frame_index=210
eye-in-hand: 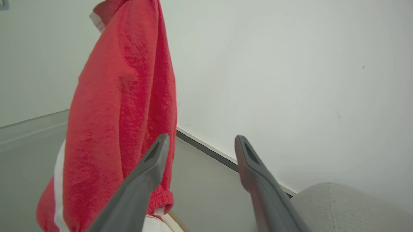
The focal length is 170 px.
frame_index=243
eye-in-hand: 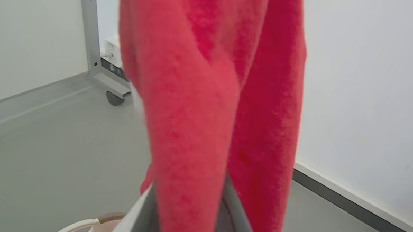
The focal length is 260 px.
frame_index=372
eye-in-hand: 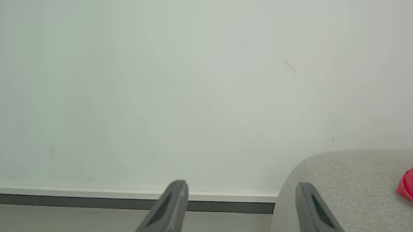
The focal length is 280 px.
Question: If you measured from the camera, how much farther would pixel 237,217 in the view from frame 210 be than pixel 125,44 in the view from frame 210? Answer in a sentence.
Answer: The depth of pixel 237,217 in the view from frame 210 minus the depth of pixel 125,44 in the view from frame 210 comes out to 458 millimetres.

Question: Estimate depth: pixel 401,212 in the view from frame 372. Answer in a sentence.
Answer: Pixel 401,212 in the view from frame 372 lies at roughly 266 millimetres from the camera.

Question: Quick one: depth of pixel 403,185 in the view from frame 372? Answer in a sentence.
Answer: From the look of it, pixel 403,185 in the view from frame 372 is 282 millimetres from the camera.

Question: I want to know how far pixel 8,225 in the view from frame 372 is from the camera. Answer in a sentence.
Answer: Pixel 8,225 in the view from frame 372 appears at a camera distance of 815 millimetres.

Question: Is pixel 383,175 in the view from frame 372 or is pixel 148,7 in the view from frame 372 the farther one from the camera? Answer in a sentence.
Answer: Of the two, pixel 383,175 in the view from frame 372 and pixel 148,7 in the view from frame 372, the farther is pixel 148,7 in the view from frame 372.

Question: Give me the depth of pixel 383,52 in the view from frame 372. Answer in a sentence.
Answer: The picture puts pixel 383,52 in the view from frame 372 at a depth of 600 millimetres.

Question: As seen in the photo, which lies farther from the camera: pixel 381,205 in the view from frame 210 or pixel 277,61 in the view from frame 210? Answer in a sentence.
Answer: Comparing pixel 381,205 in the view from frame 210 with pixel 277,61 in the view from frame 210, the object at greater depth is pixel 277,61 in the view from frame 210.

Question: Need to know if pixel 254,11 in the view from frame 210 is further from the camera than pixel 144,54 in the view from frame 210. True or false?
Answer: true

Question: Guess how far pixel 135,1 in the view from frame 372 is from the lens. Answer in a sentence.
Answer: The picture puts pixel 135,1 in the view from frame 372 at a depth of 655 millimetres.

